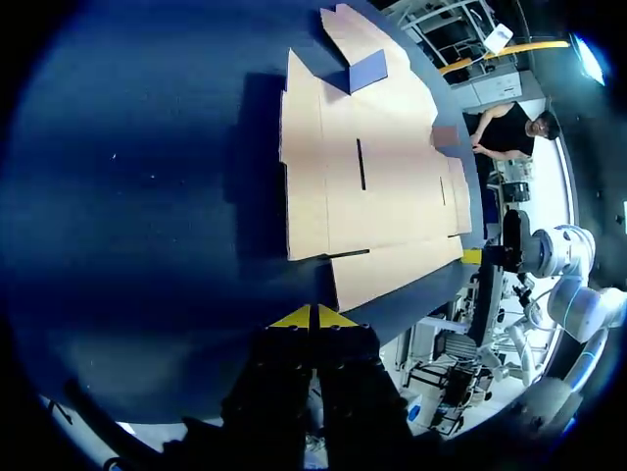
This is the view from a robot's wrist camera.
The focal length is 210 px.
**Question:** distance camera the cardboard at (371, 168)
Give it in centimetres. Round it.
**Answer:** 16cm

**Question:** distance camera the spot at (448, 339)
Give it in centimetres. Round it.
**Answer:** 139cm

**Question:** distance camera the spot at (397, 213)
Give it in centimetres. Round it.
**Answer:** 18cm

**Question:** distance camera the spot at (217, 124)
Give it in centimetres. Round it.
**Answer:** 9cm

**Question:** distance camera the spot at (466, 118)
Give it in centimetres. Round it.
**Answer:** 104cm

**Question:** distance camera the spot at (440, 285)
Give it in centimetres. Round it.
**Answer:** 26cm

